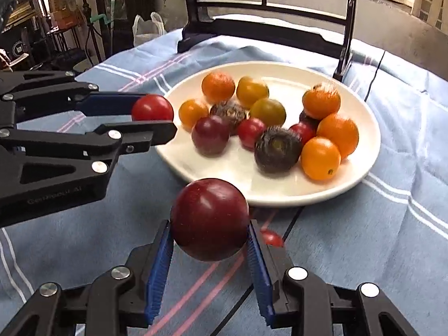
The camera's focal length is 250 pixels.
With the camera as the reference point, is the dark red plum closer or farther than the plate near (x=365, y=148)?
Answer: Closer.
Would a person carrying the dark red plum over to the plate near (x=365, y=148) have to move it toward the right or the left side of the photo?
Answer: Right.
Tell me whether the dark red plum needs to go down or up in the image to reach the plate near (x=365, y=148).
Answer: Up.
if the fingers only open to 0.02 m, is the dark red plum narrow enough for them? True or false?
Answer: False.
